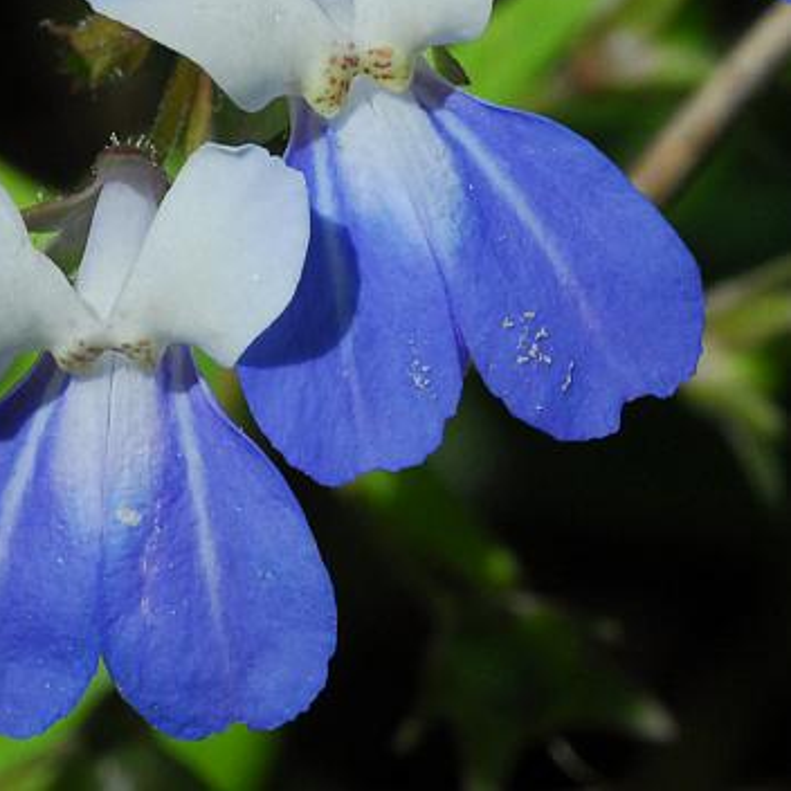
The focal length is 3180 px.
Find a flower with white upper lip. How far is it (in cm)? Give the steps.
Position in the image: (97, 448)
Opposite edges: (102, 169), (151, 722)
Size in the image = sqrt((151 - 102)^2 + (722 - 169)^2) = 555 px
Physical size ≈ 1.5 cm
Depth = focal length * physical size / size in the image = 3180 * 1.5 / 555 = 8.6 cm
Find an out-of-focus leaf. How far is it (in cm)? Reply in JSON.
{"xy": [538, 25], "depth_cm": 12.2}
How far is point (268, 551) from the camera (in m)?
0.086
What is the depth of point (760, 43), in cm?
11.2
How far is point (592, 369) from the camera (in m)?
0.085
